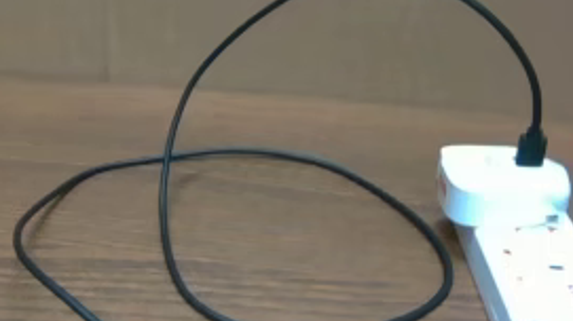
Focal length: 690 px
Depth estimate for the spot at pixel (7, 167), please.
49.0 centimetres
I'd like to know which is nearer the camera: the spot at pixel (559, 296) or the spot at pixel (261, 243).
The spot at pixel (559, 296)
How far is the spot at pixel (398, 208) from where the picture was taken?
48.2 centimetres
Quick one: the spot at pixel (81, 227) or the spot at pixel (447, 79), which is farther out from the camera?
The spot at pixel (447, 79)
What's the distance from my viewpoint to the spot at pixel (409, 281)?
41.9 centimetres
